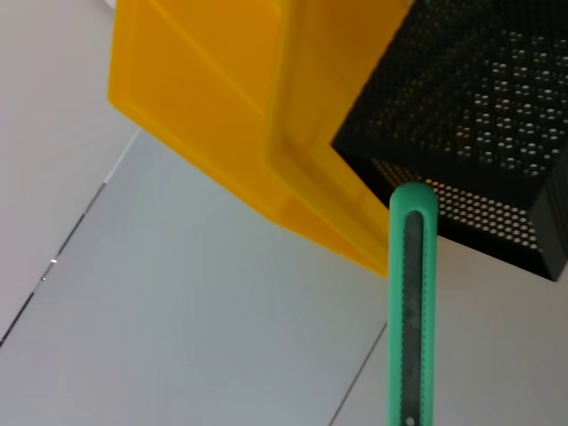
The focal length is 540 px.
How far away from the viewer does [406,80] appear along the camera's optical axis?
186mm

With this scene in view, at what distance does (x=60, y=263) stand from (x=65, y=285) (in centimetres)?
3.3

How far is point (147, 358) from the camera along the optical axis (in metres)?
0.522

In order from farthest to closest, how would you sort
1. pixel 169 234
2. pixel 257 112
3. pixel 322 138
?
pixel 169 234 > pixel 257 112 > pixel 322 138

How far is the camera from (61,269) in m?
0.641

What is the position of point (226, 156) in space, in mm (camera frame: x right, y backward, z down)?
(-37, -389, -42)

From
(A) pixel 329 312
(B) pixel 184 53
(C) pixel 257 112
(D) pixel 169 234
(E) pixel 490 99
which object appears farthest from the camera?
(D) pixel 169 234

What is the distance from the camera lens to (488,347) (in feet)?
1.237

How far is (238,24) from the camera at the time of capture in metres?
0.353

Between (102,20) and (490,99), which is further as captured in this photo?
(102,20)

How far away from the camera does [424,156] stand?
170mm

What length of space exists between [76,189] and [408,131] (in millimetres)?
543

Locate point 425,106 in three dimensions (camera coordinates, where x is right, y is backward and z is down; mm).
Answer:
(48, -177, -35)

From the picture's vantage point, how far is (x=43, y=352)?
600 millimetres

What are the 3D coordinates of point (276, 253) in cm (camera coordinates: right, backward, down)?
(-0.1, -49.6, 3.5)

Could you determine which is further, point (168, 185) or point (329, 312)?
point (168, 185)

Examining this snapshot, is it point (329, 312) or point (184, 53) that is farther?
point (329, 312)

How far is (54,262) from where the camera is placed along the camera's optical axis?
2.130 feet

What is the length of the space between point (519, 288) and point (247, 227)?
0.817ft

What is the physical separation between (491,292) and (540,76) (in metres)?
0.260

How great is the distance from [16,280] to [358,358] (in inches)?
16.47

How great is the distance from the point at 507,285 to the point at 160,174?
39.2 cm

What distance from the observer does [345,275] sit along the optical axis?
0.452m
